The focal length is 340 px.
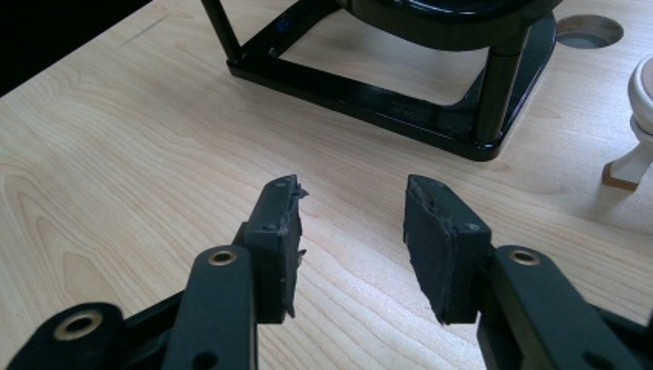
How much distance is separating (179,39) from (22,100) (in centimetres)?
20.5

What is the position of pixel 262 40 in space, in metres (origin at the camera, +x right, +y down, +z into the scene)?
(-0.066, -0.150, 0.348)

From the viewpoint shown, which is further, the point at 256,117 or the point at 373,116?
the point at 256,117

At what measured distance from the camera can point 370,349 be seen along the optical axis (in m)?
0.171

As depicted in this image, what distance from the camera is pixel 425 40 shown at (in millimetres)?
160

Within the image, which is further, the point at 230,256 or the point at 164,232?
the point at 164,232

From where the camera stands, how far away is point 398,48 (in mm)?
312

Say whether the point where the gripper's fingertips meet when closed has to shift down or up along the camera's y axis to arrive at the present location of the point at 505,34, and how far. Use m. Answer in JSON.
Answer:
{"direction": "up", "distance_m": 0.075}

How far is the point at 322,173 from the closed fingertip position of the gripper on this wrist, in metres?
0.134

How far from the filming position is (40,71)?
0.479 metres

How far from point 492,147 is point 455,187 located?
0.035m

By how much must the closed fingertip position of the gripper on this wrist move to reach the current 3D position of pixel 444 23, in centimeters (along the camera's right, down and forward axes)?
(4.5, -7.9, 3.8)

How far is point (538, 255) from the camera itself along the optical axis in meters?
0.069

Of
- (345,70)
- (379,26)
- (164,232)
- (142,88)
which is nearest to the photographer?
(379,26)

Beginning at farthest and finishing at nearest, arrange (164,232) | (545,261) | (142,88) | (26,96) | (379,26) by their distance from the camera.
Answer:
(26,96)
(142,88)
(164,232)
(379,26)
(545,261)

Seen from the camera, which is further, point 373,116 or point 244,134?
point 244,134

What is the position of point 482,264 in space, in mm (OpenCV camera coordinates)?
(34, 17, 73)

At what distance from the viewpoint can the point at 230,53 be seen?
1.072ft

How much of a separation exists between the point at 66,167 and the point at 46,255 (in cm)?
9.6

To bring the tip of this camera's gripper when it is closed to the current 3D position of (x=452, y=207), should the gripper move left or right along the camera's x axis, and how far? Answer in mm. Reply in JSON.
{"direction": "right", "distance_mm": 22}

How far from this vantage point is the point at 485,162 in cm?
22.1

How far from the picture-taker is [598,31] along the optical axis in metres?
0.280

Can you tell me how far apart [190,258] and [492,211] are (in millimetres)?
196

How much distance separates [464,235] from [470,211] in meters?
0.010

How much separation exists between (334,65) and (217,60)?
13.9 cm

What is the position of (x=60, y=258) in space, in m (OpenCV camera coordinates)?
(-0.200, 0.055, 0.250)

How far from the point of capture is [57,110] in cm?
38.0
